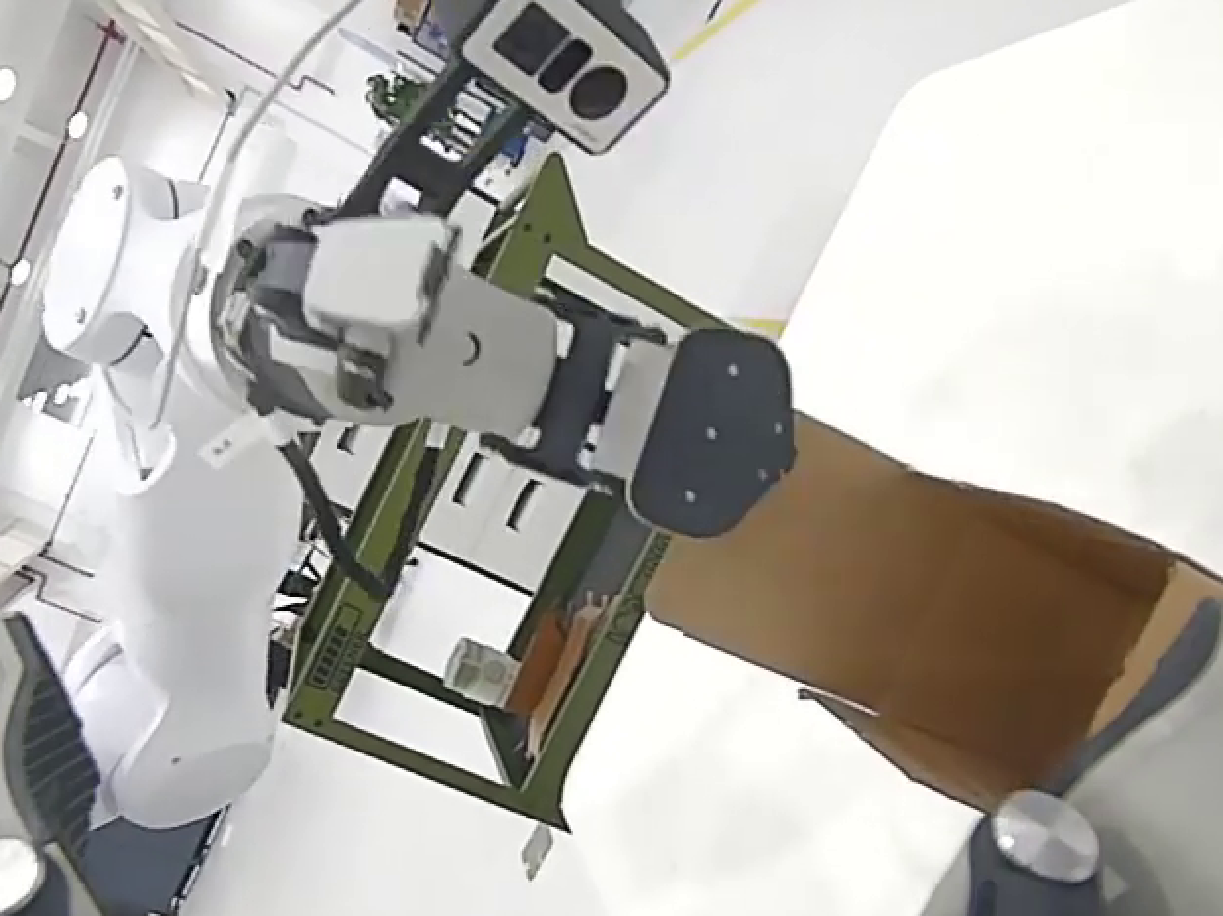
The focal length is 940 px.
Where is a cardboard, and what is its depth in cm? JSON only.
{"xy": [969, 627], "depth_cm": 31.0}
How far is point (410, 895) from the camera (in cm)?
279.2
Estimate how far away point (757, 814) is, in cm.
50.3
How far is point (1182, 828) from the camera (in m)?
0.079
